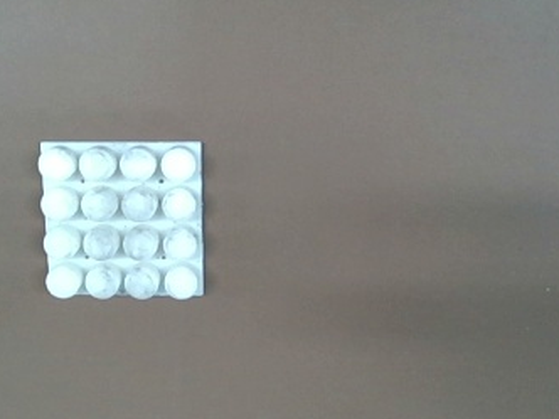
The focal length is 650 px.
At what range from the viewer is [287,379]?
1.818 ft

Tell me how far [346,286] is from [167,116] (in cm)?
19.9

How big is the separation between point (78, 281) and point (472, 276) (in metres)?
0.320

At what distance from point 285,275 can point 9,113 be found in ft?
0.841

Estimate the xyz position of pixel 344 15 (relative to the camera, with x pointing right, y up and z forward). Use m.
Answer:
(0.048, 0.146, 0.495)

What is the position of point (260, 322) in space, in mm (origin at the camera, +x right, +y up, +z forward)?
(-17, -94, 544)

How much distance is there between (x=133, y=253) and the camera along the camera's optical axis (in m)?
0.511

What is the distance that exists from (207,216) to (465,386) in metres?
0.260

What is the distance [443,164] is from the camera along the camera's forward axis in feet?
1.708

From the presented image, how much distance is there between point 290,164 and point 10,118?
0.737 ft

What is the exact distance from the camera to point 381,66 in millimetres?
504

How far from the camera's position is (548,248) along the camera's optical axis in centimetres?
53.7

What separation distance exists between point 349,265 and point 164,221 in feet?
0.505

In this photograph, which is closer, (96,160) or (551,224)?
(96,160)

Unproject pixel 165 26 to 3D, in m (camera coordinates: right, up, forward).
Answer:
(-0.087, 0.140, 0.493)

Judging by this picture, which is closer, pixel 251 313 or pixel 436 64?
pixel 436 64

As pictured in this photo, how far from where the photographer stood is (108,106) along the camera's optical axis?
1.655 ft

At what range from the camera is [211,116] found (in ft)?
1.668

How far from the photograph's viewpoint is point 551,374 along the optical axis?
1.834 feet

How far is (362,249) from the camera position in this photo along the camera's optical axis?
20.99 inches

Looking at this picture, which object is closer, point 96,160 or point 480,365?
point 96,160
